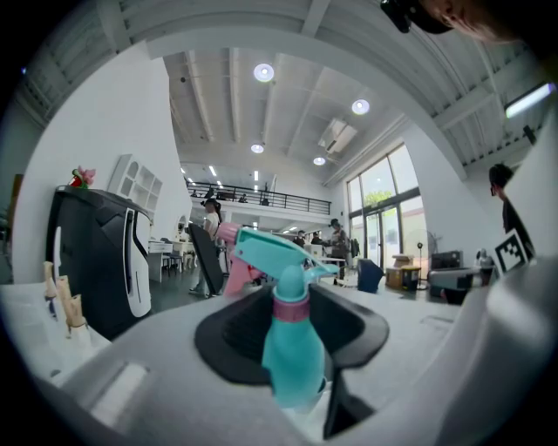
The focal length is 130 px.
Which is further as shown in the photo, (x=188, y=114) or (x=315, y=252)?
(x=188, y=114)

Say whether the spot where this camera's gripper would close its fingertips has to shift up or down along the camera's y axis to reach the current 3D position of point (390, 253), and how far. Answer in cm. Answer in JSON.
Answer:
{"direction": "down", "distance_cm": 104.3}

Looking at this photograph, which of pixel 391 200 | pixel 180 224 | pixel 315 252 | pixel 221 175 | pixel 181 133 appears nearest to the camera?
pixel 315 252

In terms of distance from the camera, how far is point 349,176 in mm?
5367

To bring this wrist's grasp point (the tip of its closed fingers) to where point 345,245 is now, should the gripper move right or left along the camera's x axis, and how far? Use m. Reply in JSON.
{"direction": "right", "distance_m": 1.368}

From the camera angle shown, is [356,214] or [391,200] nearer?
[391,200]

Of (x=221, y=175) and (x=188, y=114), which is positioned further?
(x=221, y=175)

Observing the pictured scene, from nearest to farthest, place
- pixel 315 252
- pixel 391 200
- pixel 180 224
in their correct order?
1. pixel 315 252
2. pixel 180 224
3. pixel 391 200

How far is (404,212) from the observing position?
10.671 ft

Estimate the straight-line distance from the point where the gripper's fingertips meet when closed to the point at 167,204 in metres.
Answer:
3.322

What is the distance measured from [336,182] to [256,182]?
13.913ft

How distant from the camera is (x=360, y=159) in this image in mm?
4581

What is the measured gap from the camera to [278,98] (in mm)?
3605

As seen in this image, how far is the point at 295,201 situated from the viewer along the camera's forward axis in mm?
6212

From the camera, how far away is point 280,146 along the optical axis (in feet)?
19.004

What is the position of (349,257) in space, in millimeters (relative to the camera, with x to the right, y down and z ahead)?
(1455, 830, 2705)

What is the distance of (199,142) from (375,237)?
8759mm

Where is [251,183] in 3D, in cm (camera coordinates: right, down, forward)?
(-183.8, -210.5, 714.8)

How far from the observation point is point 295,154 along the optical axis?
240.53 inches

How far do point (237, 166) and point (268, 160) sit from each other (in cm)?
153.4

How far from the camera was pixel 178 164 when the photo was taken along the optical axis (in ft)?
8.147

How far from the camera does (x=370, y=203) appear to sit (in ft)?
15.008

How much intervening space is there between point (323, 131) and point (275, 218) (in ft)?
13.720

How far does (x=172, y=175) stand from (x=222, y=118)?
3.772 metres

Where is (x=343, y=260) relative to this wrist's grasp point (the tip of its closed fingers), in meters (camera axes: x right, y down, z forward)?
(1.201, 0.767, 2.347)

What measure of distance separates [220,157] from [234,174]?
4.007 feet

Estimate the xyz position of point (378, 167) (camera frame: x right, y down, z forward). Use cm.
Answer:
(368.7, -206.2, 426.2)
